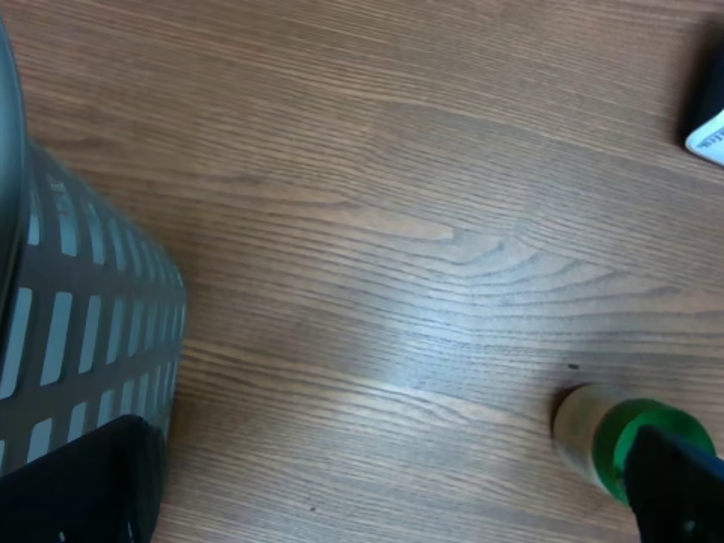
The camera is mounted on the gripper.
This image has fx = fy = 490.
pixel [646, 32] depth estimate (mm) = 388
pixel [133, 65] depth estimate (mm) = 364
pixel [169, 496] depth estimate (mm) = 340
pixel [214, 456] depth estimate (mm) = 344
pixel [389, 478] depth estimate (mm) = 348
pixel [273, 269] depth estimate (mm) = 357
